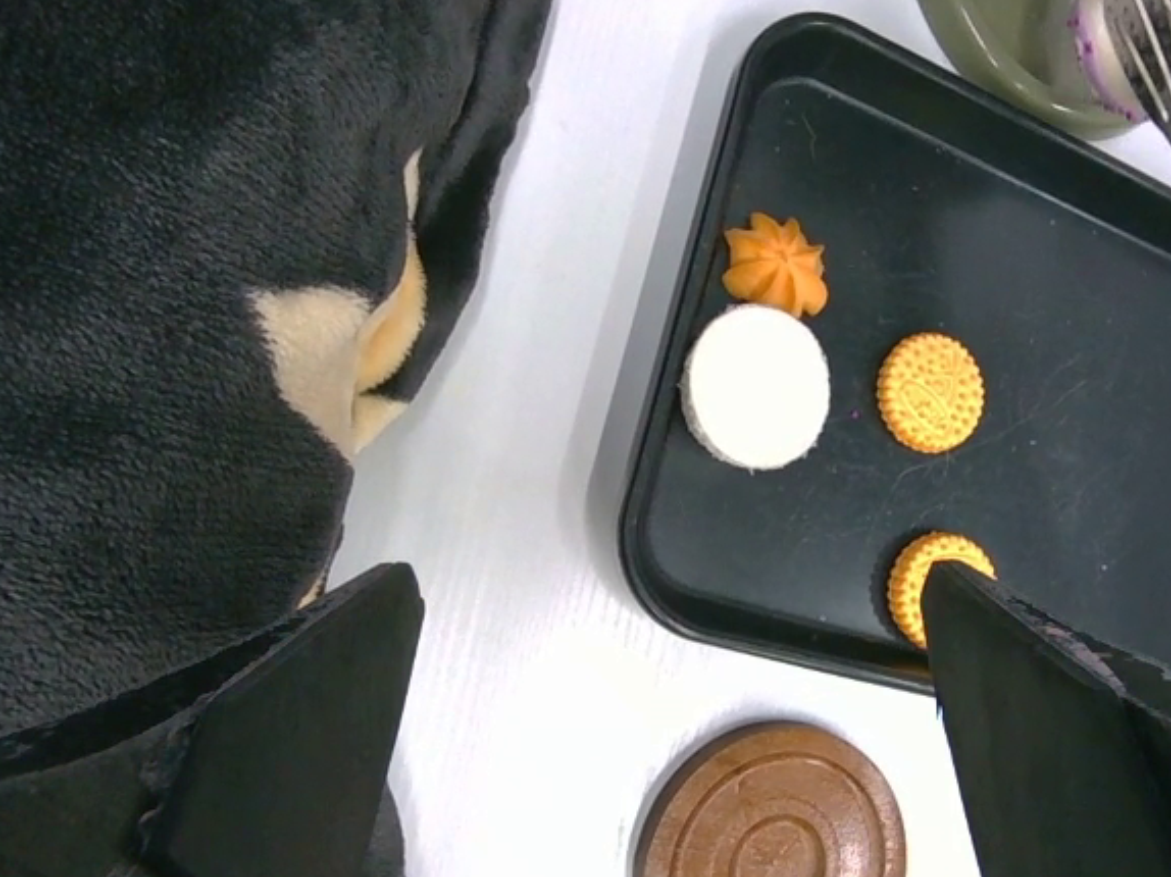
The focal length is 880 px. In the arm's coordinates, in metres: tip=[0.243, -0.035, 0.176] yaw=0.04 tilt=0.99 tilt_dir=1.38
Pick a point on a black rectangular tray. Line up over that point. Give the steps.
Black rectangular tray: at (1139, 488)
Spot straight below the gripper: (512, 555)
Error right in the picture ≈ 0.288 m
Error up in the picture ≈ 0.025 m
Picture right, in the arm's axes = (cos(yaw), sin(yaw)) = (cos(0.04), sin(0.04)) = (0.999, 0.040)
Picture up, in the arm's axes = (-sin(yaw), cos(yaw)) = (-0.040, 0.999)
Move = error right × picture right + error up × picture up = 0.288 × (0.999, 0.040) + 0.025 × (-0.040, 0.999) = (0.287, 0.036) m
New position = tip + move = (0.243, -0.035) + (0.287, 0.036) = (0.530, 0.001) m
Length of the move = √(0.287² + 0.036²) = 0.289 m
Lined up before the move (within 0.02 m)? 0.289 ≥ 0.02, so no
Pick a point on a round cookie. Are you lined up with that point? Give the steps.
Round cookie: at (929, 376)
Spot straight below the gripper: (512, 555)
Error right in the picture ≈ 0.164 m
Error up in the picture ≈ 0.070 m
Picture right, in the arm's axes = (cos(yaw), sin(yaw)) = (cos(0.04), sin(0.04)) = (0.999, 0.040)
Picture up, in the arm's axes = (-sin(yaw), cos(yaw)) = (-0.040, 0.999)
Move = error right × picture right + error up × picture up = 0.164 × (0.999, 0.040) + 0.070 × (-0.040, 0.999) = (0.161, 0.076) m
New position = tip + move = (0.243, -0.035) + (0.161, 0.076) = (0.404, 0.041) m
Length of the move = √(0.161² + 0.076²) = 0.178 m
Lined up (within 0.02 m)? 0.178 ≥ 0.02, so no
